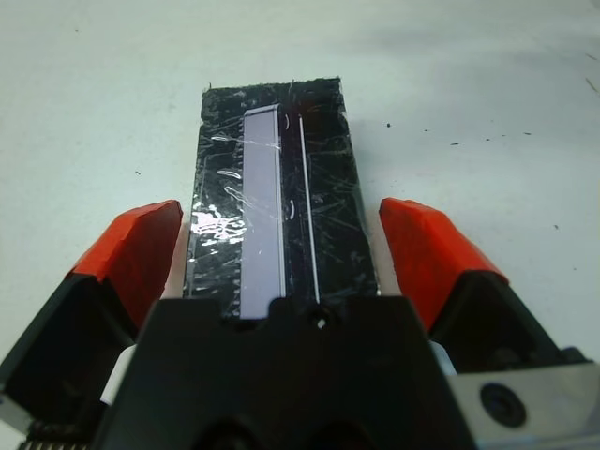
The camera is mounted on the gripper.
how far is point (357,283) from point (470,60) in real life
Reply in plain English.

Taking depth into account, point (470,60) and point (357,283) are 15.4 cm apart.

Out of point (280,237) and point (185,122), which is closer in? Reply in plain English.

Of point (185,122) and point (280,237), the one nearer the lens is point (280,237).

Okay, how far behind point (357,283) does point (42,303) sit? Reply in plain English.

With point (357,283) set to zero depth, point (42,303) sits at 2.5 cm.

